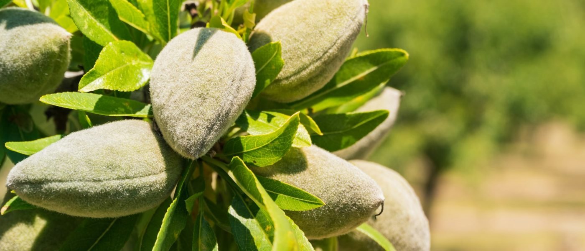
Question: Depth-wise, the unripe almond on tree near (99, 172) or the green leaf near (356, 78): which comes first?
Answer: unripe almond on tree

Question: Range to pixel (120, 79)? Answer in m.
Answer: 0.186

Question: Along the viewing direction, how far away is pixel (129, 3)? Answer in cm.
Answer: 19.5

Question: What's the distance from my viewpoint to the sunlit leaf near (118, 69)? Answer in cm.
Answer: 18.7

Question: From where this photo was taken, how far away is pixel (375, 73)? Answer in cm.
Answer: 21.7

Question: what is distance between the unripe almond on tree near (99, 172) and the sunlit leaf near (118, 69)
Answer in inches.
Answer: 1.2

